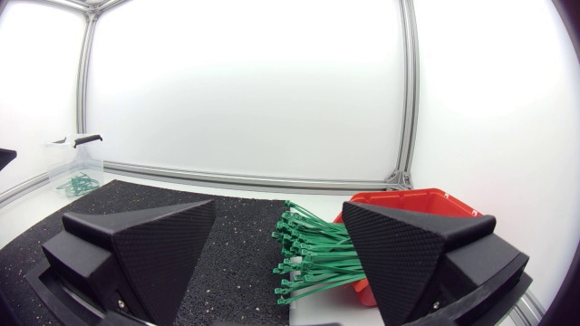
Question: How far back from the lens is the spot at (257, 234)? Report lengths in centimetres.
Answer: 37.2 cm

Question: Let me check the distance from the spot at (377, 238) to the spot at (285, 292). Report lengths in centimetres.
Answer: 18.1 cm

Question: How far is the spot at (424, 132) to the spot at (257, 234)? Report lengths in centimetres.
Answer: 53.3 cm

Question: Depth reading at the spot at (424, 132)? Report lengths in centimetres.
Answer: 50.4 cm

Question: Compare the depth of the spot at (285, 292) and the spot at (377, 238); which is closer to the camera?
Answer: The spot at (377, 238)

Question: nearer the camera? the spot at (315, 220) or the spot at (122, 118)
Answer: The spot at (315, 220)

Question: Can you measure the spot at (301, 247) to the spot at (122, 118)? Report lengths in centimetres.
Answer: 80.5 cm

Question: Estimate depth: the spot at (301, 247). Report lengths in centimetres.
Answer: 22.0 cm

